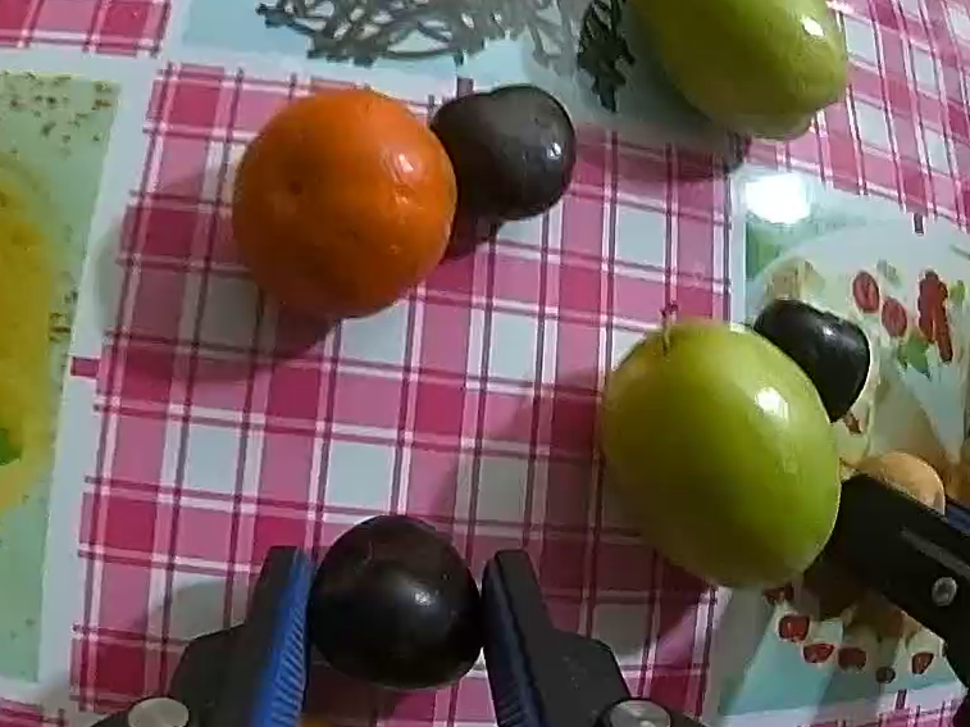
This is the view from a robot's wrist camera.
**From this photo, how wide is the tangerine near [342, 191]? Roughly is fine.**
4 cm

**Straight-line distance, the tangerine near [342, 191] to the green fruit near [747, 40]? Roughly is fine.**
9 cm

